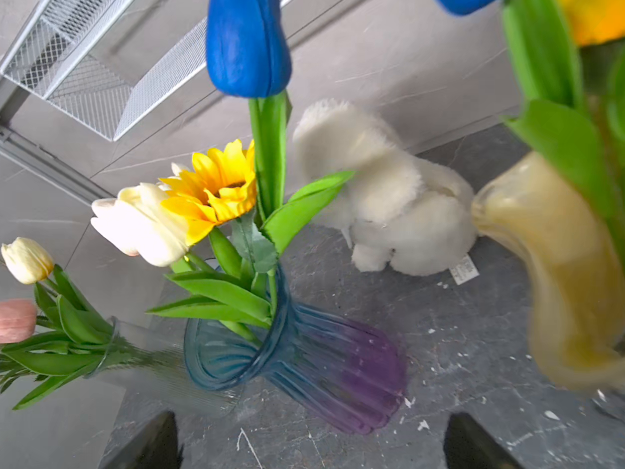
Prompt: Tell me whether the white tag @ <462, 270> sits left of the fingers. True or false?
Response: false

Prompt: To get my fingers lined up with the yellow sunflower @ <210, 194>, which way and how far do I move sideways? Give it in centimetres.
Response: left by 6.2 centimetres

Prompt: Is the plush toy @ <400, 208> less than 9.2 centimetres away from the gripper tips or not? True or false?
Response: false

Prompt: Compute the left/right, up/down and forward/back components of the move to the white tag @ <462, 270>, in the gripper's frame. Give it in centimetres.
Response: right by 16.5 centimetres; down by 11.9 centimetres; forward by 26.7 centimetres

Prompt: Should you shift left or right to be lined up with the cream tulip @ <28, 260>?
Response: left

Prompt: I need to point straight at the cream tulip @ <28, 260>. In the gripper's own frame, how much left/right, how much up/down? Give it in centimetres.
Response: left by 28.6 centimetres; down by 7.9 centimetres

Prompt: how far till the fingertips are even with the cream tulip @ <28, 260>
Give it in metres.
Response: around 0.217 metres

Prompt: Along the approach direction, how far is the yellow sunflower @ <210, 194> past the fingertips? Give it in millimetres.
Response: around 116 millimetres

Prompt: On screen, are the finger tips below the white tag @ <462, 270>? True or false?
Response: true

